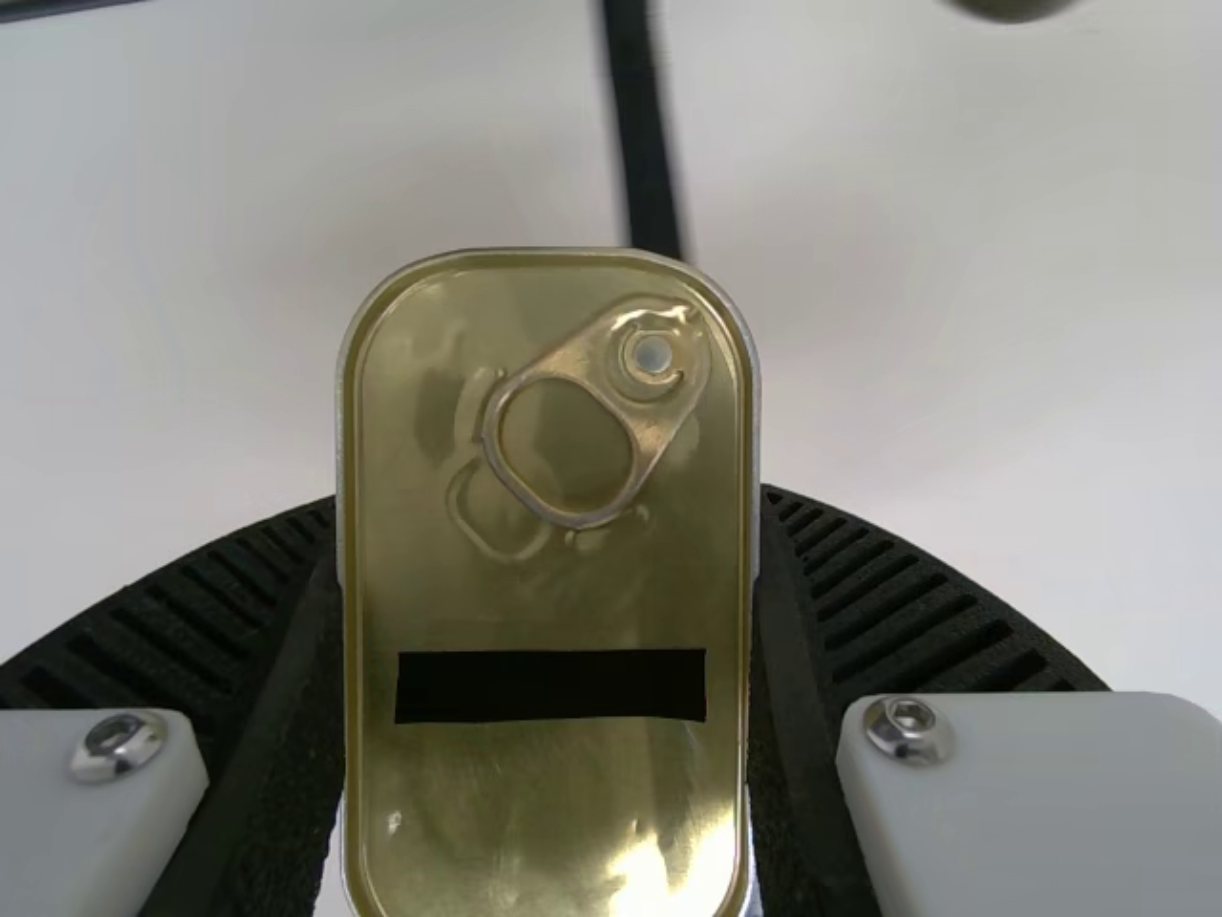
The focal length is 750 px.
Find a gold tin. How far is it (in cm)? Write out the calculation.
Location: (430, 575)
Edge pixels: (340, 582), (751, 582)
Size in the image = 751 - 340 = 411 px
Real size: about 5.2 cm
Depth = focal length * real size / size in the image = 750 * 5.2 / 411 = 9.5 cm
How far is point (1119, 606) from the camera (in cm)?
21.9
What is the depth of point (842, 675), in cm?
7.7
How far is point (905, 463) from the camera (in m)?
0.23
